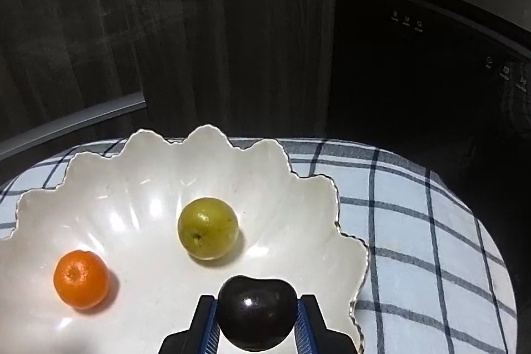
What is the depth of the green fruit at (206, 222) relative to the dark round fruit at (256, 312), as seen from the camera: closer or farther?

farther

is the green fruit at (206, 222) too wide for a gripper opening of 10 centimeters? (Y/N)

N

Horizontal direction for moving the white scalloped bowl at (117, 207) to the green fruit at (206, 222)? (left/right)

right

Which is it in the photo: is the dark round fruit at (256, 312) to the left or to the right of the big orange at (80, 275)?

right

